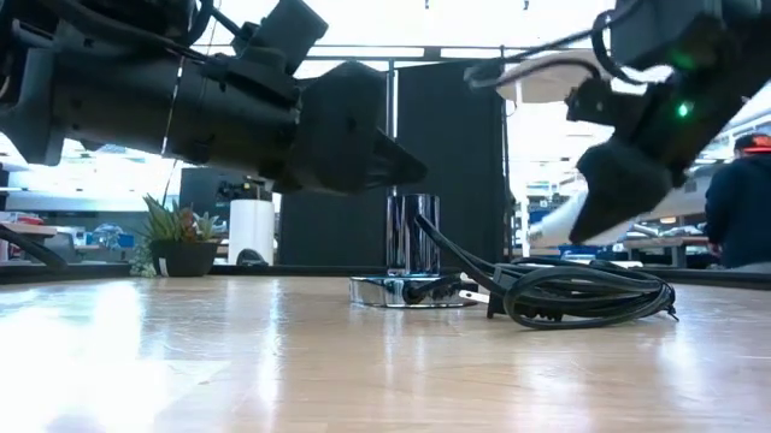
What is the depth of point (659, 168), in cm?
27.2
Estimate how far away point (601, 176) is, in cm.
28.1
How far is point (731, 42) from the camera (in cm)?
24.6
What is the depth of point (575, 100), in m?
0.33
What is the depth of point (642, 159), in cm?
27.7
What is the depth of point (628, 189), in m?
0.27
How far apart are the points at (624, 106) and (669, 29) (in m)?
0.09
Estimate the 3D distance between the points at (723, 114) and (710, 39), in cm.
6.9
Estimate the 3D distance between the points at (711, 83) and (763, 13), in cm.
4.8
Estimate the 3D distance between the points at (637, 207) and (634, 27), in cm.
11.8
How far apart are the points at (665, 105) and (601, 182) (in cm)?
8.7
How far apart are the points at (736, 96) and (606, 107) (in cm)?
8.0
